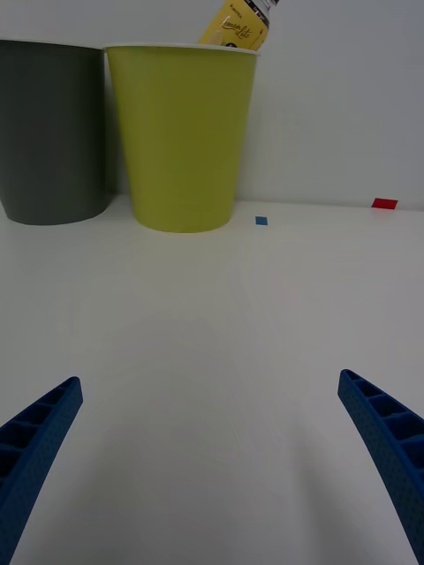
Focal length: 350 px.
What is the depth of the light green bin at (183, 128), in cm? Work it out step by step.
Physical size ≈ 22.6 cm
Edge pixels: (181, 46), (181, 231)
Size in pixels = 231 - 46 = 185 px
Distance from the camera = focal length * physical size / size in pixels = 350 * 22.6 / 185 = 42.8 cm
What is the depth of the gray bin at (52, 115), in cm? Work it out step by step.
Physical size ≈ 22.8 cm
Edge pixels: (53, 44), (53, 223)
Size in pixels = 223 - 44 = 179 px
Distance from the camera = focal length * physical size / size in pixels = 350 * 22.8 / 179 = 44.6 cm
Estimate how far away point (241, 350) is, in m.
0.29
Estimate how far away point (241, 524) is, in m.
0.18
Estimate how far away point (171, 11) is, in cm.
50.7
